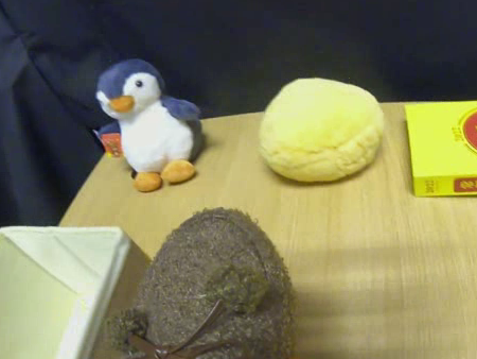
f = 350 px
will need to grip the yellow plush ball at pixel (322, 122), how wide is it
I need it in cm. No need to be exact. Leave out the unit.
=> 15
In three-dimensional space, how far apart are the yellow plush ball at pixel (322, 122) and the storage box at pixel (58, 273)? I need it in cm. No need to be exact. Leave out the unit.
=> 37
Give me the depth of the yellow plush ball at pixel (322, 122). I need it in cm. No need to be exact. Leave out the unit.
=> 39
